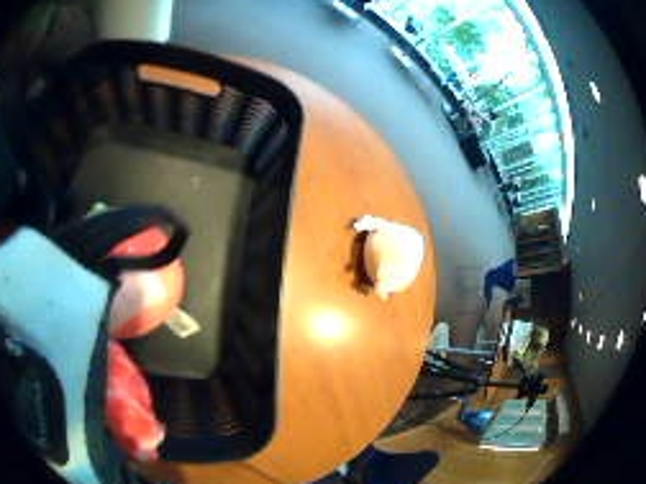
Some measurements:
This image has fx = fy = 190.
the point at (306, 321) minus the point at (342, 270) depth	-2 in
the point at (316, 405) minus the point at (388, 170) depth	-8 in
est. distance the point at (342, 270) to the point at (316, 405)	10 in
